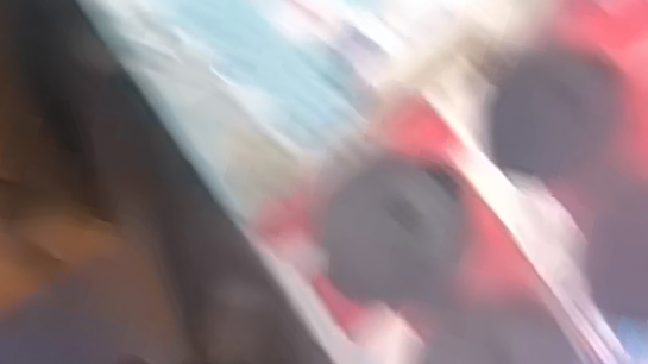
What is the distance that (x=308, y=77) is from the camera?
2.727 feet

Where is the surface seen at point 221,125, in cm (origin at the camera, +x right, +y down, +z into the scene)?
(-9.6, -5.4, 82.7)

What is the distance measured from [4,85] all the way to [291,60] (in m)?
1.204

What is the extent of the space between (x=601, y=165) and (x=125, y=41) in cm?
47.3

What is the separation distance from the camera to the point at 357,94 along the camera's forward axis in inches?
32.39

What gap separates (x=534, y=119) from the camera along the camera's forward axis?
82.8 centimetres

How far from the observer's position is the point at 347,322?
2.584 ft

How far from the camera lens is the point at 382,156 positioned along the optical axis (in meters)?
0.805

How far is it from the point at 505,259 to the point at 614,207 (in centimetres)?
12.0

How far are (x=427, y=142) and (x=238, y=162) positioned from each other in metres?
0.178

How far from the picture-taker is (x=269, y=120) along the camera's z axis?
825 mm

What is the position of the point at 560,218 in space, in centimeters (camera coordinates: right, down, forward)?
(22.5, 3.4, 81.9)

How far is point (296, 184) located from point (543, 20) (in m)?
0.287

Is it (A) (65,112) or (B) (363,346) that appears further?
(A) (65,112)

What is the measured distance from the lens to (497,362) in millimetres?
780

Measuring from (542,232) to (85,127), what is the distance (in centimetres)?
128.8

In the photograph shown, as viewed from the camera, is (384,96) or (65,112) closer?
(384,96)

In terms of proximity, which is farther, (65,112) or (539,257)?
(65,112)

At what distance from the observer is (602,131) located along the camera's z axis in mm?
813

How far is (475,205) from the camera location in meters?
0.793

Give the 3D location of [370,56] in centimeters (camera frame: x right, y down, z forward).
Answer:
(4.6, -12.2, 83.3)
